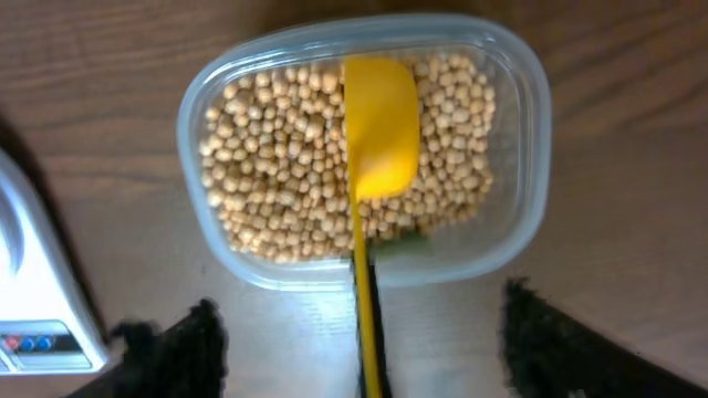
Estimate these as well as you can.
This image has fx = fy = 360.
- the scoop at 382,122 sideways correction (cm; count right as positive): 1.3
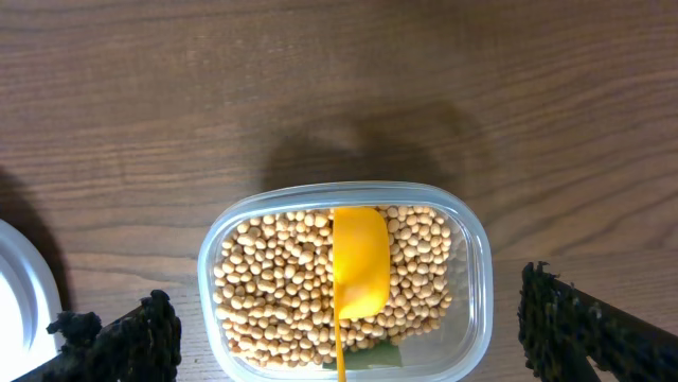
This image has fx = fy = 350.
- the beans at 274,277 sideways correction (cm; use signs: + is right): -3.6
